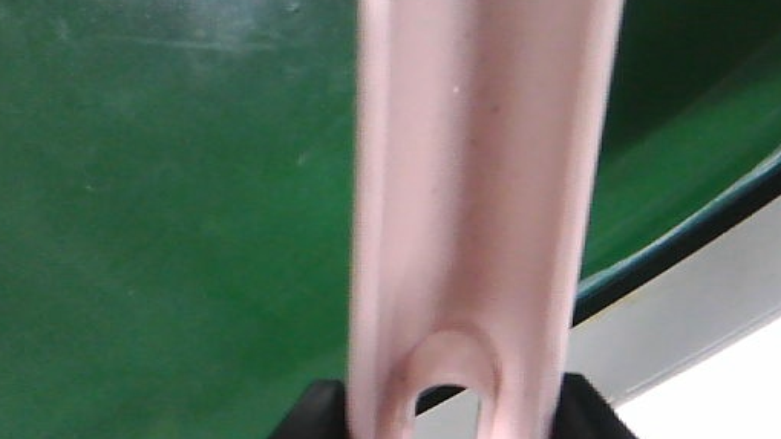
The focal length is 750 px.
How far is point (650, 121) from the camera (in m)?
0.18
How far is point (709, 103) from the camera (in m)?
0.17
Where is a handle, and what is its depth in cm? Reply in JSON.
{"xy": [490, 5], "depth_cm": 10.2}
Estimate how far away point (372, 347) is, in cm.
10.9
